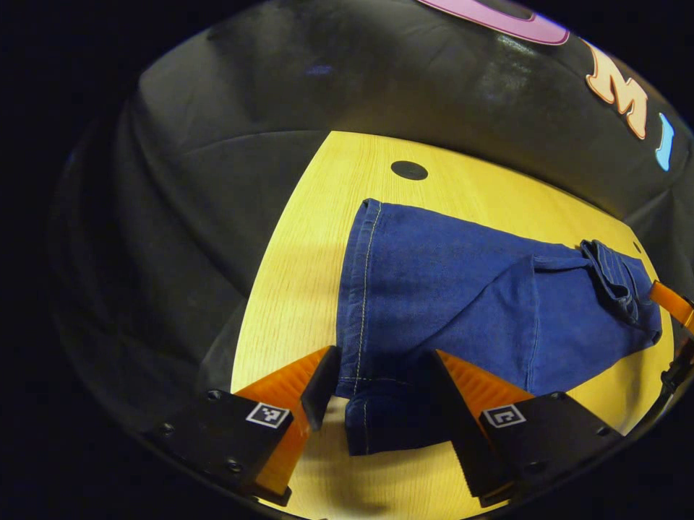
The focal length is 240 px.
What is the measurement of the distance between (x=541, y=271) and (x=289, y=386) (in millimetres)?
265

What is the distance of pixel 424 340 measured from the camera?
0.145 meters

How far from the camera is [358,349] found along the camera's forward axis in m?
0.142

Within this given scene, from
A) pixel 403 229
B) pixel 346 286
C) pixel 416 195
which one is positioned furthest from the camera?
pixel 416 195

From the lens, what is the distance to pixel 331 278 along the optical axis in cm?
17.9

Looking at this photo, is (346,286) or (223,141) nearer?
(346,286)

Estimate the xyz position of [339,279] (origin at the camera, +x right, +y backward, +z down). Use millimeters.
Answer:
(-6, -179, 17)

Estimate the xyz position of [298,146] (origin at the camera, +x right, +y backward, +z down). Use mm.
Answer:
(-101, -388, -242)

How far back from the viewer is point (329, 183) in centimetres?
26.1

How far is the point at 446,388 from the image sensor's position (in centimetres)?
8.9

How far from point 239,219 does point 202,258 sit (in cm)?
16.2

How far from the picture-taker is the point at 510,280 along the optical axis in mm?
178

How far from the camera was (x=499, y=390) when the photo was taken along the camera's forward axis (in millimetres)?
73

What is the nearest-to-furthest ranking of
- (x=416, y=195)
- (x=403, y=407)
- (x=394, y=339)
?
(x=403, y=407)
(x=394, y=339)
(x=416, y=195)

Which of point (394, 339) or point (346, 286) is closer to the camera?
point (394, 339)

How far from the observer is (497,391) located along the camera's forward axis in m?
0.073

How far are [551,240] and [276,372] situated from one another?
0.367 meters

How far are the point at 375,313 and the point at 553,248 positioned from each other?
0.861ft

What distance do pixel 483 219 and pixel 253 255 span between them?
552 mm

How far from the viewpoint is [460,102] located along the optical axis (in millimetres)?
261

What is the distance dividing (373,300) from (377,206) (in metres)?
0.116

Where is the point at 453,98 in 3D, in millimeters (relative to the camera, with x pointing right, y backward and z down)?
(156, -257, -302)
